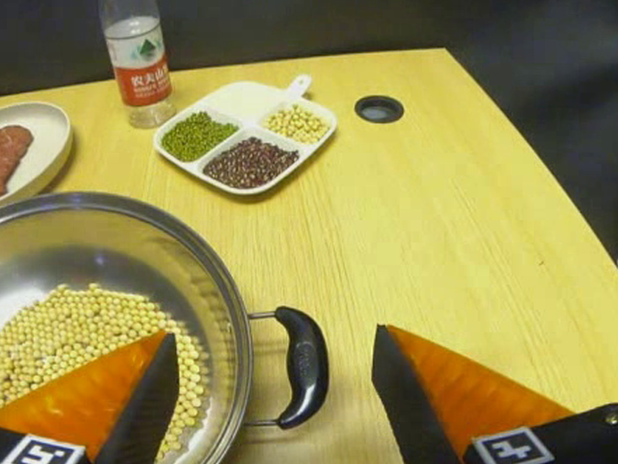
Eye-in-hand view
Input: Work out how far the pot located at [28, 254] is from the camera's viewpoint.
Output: 30.2 cm.
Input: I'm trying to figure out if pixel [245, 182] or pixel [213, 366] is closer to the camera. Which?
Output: Pixel [213, 366].
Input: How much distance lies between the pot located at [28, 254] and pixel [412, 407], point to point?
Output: 30.9 cm.
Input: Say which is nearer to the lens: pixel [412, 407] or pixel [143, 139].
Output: Pixel [412, 407].
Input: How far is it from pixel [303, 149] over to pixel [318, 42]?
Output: 24.4 cm.
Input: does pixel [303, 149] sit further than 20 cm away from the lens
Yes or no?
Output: Yes.
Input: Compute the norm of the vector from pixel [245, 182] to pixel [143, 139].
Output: 16.2 cm.
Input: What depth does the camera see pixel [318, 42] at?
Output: 55.5 cm.
